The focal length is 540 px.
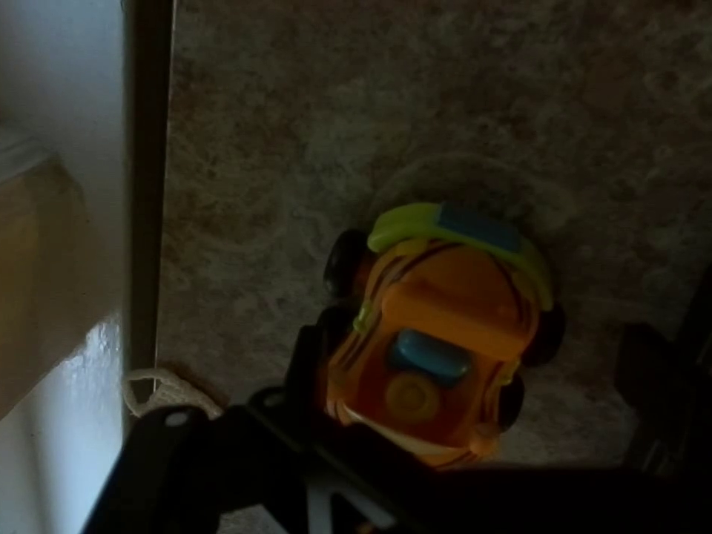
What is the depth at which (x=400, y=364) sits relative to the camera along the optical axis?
0.207 meters

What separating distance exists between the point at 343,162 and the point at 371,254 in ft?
0.133

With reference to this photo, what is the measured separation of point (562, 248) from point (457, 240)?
57mm

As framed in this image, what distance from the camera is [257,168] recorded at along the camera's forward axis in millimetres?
233

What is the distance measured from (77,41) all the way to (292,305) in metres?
0.169

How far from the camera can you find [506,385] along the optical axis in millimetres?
202

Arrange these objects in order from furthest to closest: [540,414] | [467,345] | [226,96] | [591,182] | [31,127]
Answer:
[31,127] → [540,414] → [226,96] → [591,182] → [467,345]

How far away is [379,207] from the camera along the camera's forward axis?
22.7cm

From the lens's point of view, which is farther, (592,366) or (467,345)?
(592,366)

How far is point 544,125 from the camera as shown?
0.194m

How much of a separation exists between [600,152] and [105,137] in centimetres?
24.8

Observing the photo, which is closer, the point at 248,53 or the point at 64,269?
the point at 248,53

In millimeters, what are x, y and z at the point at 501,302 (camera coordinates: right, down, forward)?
(48, 12, 177)

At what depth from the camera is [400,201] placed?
8.79 inches

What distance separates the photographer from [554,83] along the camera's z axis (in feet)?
0.611

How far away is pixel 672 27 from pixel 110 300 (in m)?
0.347

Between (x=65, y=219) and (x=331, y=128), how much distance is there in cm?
19.8

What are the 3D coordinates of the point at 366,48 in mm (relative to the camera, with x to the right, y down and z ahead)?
(4, -79, 197)

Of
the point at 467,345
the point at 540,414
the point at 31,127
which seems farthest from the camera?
the point at 31,127

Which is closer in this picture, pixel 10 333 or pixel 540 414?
pixel 540 414

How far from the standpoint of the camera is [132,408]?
1.081 ft

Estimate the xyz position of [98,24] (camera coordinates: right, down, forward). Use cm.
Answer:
(-12.4, -11.7, 26.7)

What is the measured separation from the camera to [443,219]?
0.189 meters
